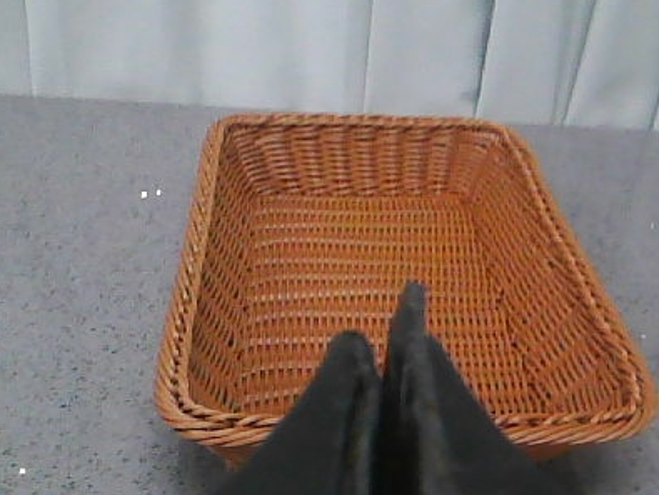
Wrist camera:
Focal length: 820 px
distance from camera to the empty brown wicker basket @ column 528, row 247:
53.9 centimetres.
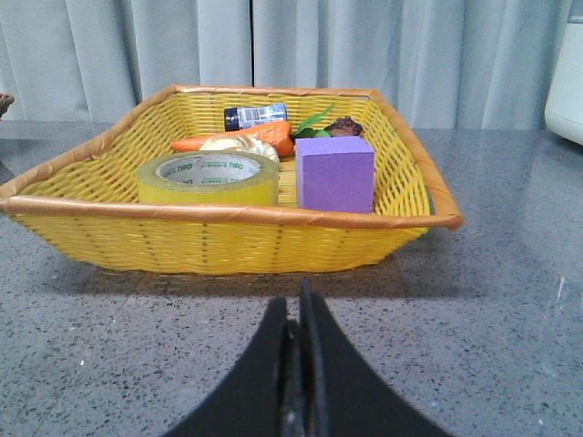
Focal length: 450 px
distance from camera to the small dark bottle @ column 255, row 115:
56.4 centimetres.
